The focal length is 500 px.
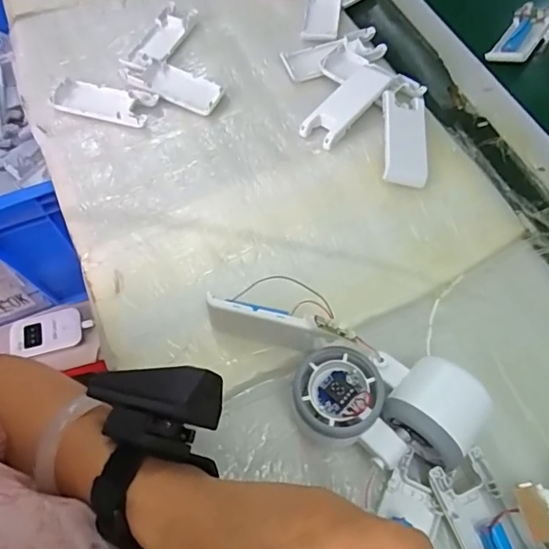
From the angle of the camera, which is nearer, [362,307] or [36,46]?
[362,307]

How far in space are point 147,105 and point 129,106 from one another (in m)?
0.018

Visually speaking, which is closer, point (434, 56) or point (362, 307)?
point (362, 307)

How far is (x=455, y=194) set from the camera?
437 millimetres

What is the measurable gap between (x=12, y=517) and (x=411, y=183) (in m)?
0.372

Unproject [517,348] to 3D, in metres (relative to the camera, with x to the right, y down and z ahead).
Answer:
(0.187, 0.057, 0.384)

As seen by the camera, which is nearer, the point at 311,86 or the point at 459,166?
the point at 459,166

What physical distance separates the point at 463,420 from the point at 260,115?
1.113ft

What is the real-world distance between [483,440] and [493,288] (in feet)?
0.391

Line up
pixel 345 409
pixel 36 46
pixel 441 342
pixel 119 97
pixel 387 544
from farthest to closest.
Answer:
pixel 36 46 → pixel 119 97 → pixel 441 342 → pixel 345 409 → pixel 387 544

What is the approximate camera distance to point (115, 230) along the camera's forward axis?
1.416 ft

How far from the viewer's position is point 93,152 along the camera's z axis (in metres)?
0.483

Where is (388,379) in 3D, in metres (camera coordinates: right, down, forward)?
(0.078, 0.072, 0.341)

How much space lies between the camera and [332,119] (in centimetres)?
47.6

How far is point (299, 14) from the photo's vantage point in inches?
22.36

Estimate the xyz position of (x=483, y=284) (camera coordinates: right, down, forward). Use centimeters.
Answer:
(16.8, 0.8, 40.1)

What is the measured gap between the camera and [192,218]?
434 mm

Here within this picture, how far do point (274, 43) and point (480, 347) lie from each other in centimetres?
37.8

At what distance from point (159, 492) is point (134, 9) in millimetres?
543

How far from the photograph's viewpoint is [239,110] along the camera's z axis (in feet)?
1.661

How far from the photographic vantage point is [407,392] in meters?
0.326

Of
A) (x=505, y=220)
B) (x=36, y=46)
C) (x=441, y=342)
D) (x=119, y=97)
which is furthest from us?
(x=36, y=46)

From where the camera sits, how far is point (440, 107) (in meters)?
0.492
